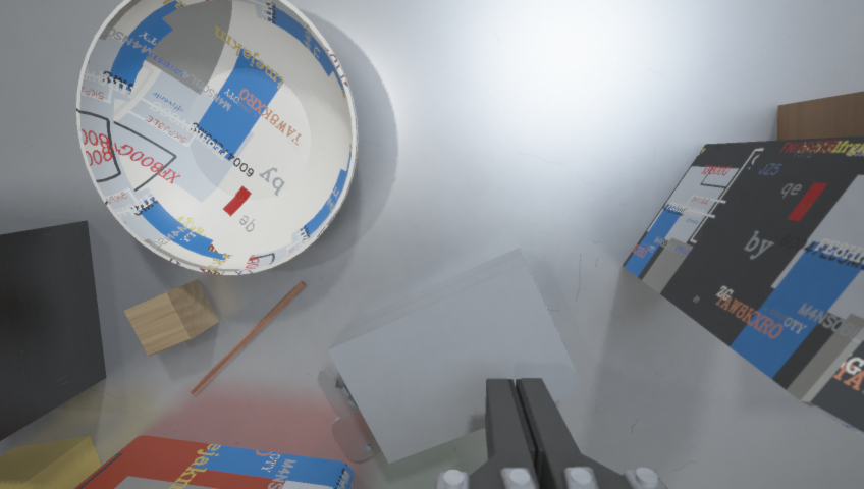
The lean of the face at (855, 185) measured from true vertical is 0°.
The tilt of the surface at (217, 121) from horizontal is 0°.
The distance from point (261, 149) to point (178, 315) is 3 inches.
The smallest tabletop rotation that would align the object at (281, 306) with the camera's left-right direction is 44°.
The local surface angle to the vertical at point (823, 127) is 0°.
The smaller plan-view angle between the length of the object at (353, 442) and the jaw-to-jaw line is 61°.
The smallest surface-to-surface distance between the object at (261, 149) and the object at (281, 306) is 1 inch.
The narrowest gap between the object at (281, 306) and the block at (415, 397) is 1 inch.
